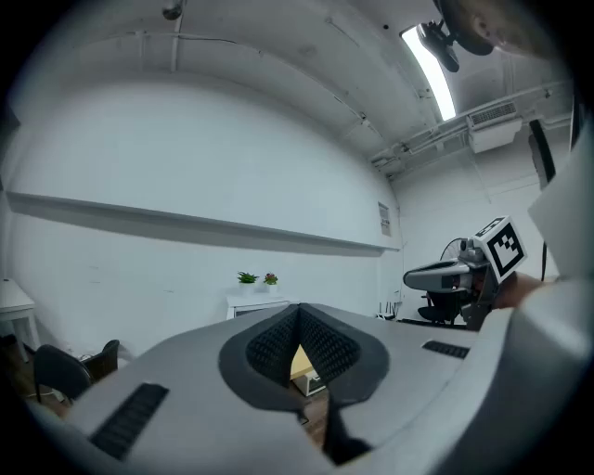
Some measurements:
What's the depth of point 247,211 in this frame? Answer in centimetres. About 95.1 centimetres from the camera.
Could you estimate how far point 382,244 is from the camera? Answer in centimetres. It's 196.5 centimetres away.
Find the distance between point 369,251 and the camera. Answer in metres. Estimated at 2.010 metres.
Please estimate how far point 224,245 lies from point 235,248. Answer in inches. 3.4 inches or so.
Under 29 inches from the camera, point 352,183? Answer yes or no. No
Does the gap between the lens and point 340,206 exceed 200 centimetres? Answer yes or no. No
